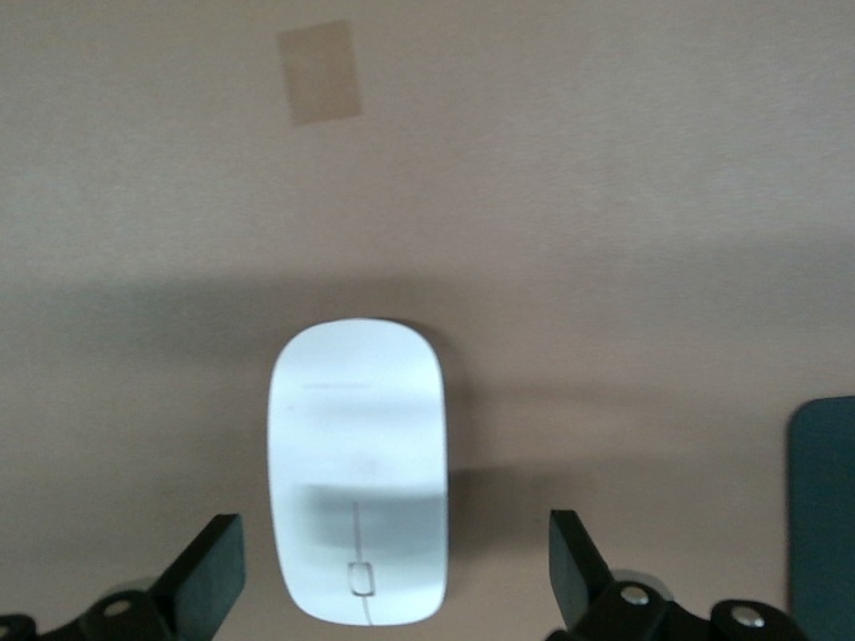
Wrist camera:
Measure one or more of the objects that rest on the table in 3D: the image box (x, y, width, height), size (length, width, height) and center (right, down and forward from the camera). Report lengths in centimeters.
1. white computer mouse: [269, 318, 179, 307]; [10.5, 5.8, 1.8]; [-2.2, 5.2, 17.7] cm

